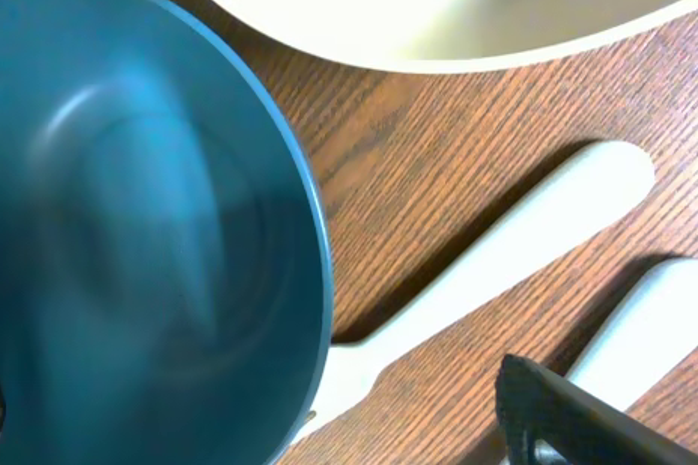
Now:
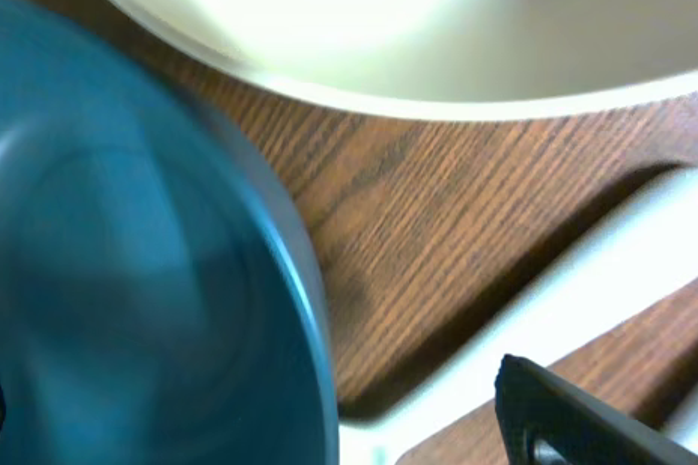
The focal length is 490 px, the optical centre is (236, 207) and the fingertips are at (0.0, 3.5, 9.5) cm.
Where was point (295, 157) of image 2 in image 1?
[308, 126]
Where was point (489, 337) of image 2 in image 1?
[452, 274]
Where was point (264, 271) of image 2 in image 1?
[278, 218]
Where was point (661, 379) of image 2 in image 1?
[586, 312]
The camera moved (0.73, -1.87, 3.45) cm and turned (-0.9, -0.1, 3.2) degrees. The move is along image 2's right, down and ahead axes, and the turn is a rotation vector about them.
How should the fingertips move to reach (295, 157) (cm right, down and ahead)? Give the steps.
In image 1: (308, 126)
Lens distortion: small
Without the rotation = (308, 126) rotated by (0.9, 0.1, -3.2) degrees = (304, 114)
Shift in y = 114 - 157 = -43 px
Pixels from centre = 114 - 207 = -93 px
Depth = (focal length * move down - pixels from centre * move ahead) / shift = (490 * (-1.87) - (-93) * 3.45) / (-43) = (-916.3 - (-320.85)) / (-43) = -595.45 / (-43) = 13.8 cm
Right of the camera = (x - centre x) * depth / focal length = (295 - 236) * 13.8 / 490 = 1.7 cm
Down from the camera = (y - centre y) * depth / focal length = (157 - 207) * 13.8 / 490 = -1.4 cm
From the fingertips = (right, down, depth) - fingertips = (1.7, -1.4, 13.8) - (0.0, 3.5, 9.5) = (1.7, -4.9, 4.3) cm
Between the fingers? no
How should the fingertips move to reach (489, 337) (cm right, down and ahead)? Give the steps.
In image 1: (452, 274)
Lens distortion: small
Without the rotation = (452, 274) rotated by (0.9, 0.1, -3.2) degrees = (456, 254)
Shift in y = 254 - 337 = -83 px
Pixels from centre = 254 - 207 = 47 px
Depth = (focal length * move down - pixels from centre * move ahead) / shift = (490 * (-1.87) - 47 * 3.45) / (-83) = (-916.3 - 162.15) / (-83) = -1078.45 / (-83) = 13.0 cm
Right of the camera = (x - centre x) * depth / focal length = (489 - 236) * 13.0 / 490 = 6.7 cm
Down from the camera = (y - centre y) * depth / focal length = (337 - 207) * 13.0 / 490 = 3.4 cm
From the fingertips = (right, down, depth) - fingertips = (6.7, 3.4, 13.0) - (0.0, 3.5, 9.5) = (6.7, -0.1, 3.5) cm
Between the fingers? no
